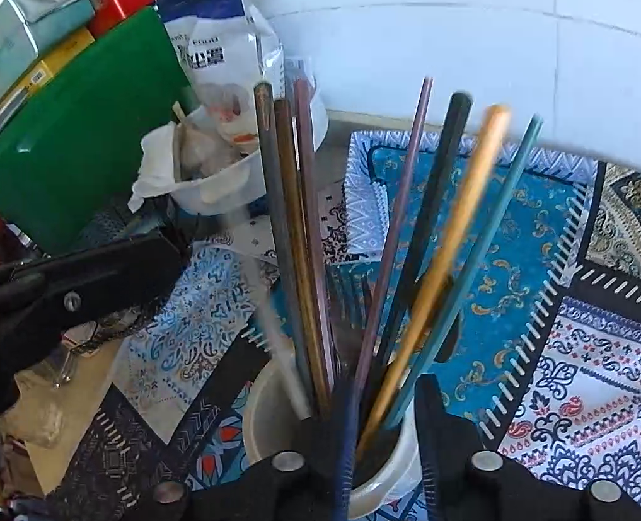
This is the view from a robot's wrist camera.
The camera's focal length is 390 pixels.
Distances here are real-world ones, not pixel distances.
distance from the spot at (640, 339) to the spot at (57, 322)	31.5 centimeters
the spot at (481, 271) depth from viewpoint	28.6 centimeters
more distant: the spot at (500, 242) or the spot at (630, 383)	the spot at (500, 242)
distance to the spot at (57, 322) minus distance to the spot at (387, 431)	-8.3 centimeters
